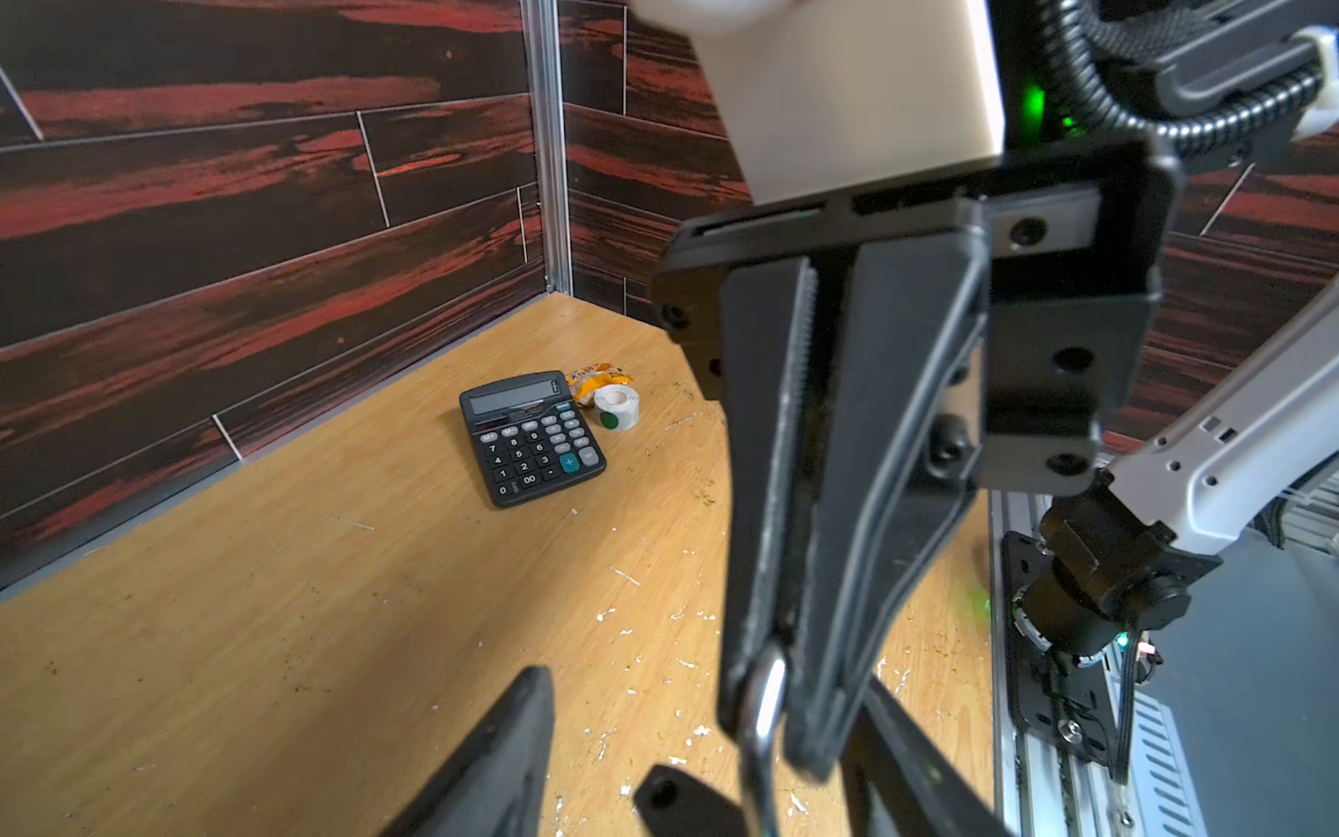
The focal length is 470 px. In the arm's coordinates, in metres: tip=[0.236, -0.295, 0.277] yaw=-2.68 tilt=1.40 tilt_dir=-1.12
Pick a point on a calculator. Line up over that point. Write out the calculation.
Calculator: pixel (537, 448)
Spot straight below the gripper: (687, 698)
Offset right in the image: about -0.140 m
Offset up in the image: about 0.341 m
Image right, in the arm's axes = (cos(yaw), sin(yaw)) = (cos(-2.68), sin(-2.68)) = (-0.895, -0.445)
Image up, in the arm's axes = (-sin(yaw), cos(yaw)) = (0.445, -0.895)
Move = offset right * image right + offset up * image up = -0.140 * (-0.895, -0.445) + 0.341 * (0.445, -0.895) = (0.277, -0.243) m
Target = tip + move = (0.236, -0.295) + (0.277, -0.243) = (0.513, -0.538) m
Length of the move = sqrt(0.277^2 + (-0.243)^2) = 0.368 m
Lined up before moving (within 0.02 m)? 0.368 >= 0.02, so no
